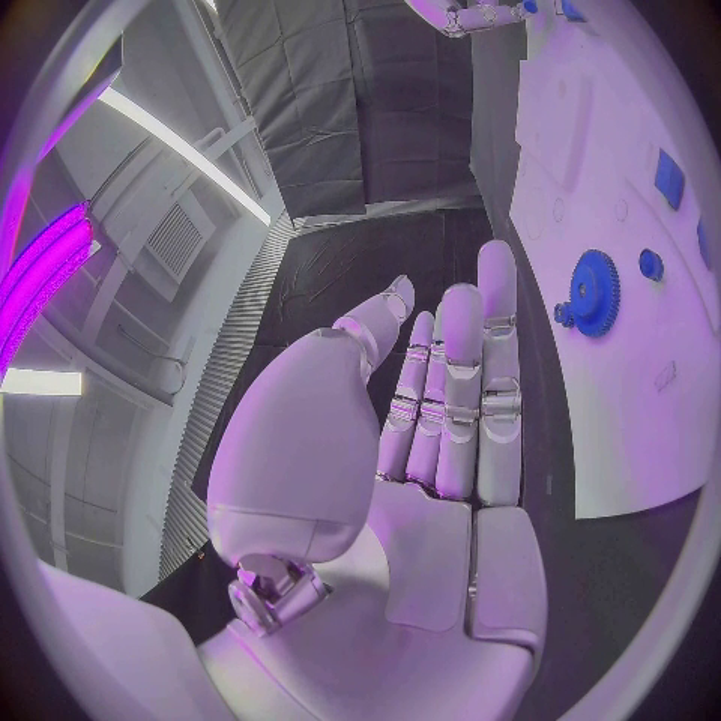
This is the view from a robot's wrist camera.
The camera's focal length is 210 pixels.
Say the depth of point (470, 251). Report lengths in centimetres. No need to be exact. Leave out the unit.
82

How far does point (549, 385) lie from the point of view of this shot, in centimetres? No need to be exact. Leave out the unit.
20

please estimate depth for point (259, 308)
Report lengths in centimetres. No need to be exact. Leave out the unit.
124

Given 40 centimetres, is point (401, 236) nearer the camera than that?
No

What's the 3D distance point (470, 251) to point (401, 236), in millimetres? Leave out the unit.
381

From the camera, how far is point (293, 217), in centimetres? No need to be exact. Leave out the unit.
137

